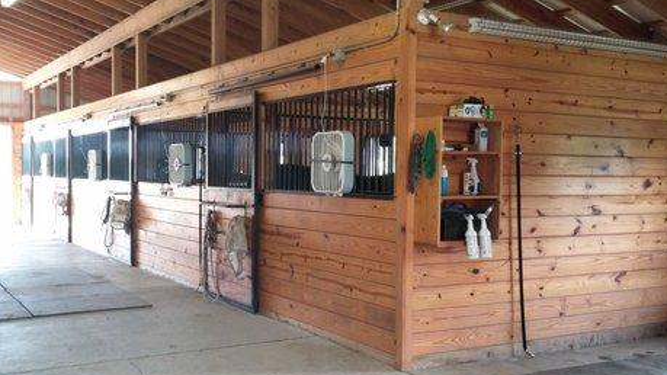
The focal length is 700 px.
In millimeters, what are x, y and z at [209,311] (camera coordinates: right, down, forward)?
(-1067, 1073, 5968)

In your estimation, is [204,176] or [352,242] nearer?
[352,242]

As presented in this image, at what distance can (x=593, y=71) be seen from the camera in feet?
16.5

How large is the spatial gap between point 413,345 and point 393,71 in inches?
66.4

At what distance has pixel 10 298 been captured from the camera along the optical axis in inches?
247

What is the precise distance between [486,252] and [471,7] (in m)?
3.14

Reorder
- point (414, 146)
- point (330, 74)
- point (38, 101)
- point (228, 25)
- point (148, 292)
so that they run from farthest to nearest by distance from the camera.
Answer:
point (38, 101)
point (228, 25)
point (148, 292)
point (330, 74)
point (414, 146)

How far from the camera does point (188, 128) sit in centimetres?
738

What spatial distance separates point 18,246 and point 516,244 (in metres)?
8.53

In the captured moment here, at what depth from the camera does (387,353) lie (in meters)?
4.39

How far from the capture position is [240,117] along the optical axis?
20.8 ft

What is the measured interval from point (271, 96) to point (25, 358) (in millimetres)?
2710

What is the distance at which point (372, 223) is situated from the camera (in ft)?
14.9

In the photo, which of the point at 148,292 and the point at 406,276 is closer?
the point at 406,276

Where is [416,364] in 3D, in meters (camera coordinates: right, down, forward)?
(0.51, 1.08, 4.28)

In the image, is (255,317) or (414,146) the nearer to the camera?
(414,146)

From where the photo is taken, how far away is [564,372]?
430cm

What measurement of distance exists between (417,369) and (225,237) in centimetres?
248

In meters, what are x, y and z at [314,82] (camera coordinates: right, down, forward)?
(-0.14, -0.78, 5.16)

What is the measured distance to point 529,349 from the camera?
186 inches

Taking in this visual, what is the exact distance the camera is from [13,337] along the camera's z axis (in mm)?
4891

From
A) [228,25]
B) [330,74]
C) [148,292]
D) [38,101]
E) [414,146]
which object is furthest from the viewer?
[38,101]

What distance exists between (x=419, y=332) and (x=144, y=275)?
4544mm
